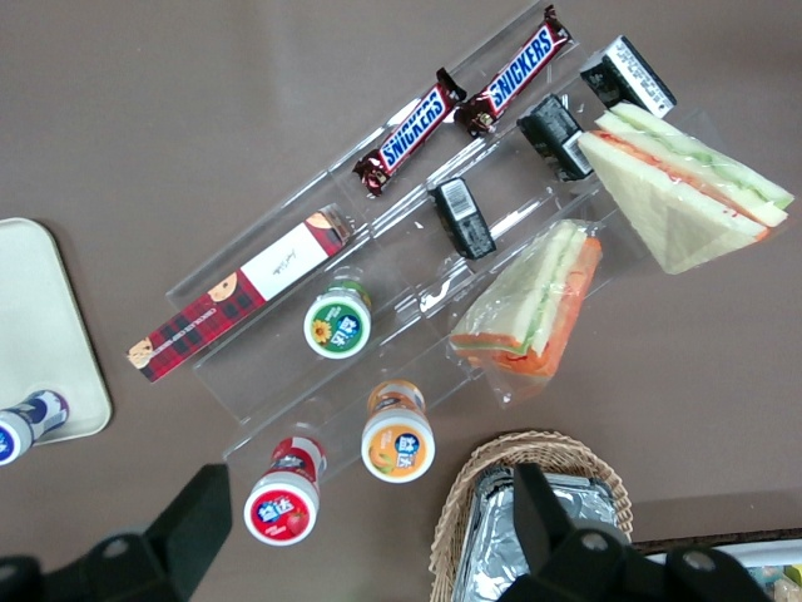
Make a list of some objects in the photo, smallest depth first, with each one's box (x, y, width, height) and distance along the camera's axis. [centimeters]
wrapped sandwich: [450, 219, 152, 165], 32.3 cm
wrapped sandwich: [579, 103, 214, 170], 32.5 cm
white bottle with orange lid: [361, 380, 74, 103], 35.5 cm
white bottle with red lid: [243, 436, 83, 111], 36.0 cm
chocolate bar: [580, 35, 97, 83], 39.3 cm
chocolate bar: [518, 94, 75, 88], 39.9 cm
white bottle with green lid: [303, 278, 68, 81], 39.9 cm
chocolate bar: [430, 178, 66, 82], 41.6 cm
chocolate bar: [128, 204, 225, 177], 45.1 cm
chocolate bar: [455, 5, 116, 133], 49.1 cm
chocolate bar: [353, 69, 113, 128], 49.4 cm
white bottle with blue lid: [0, 390, 69, 75], 51.6 cm
silver foil package: [452, 467, 165, 135], 53.6 cm
white tray: [0, 218, 112, 225], 56.9 cm
wicker basket: [429, 431, 204, 171], 57.1 cm
clear plastic tray: [168, 3, 479, 480], 57.2 cm

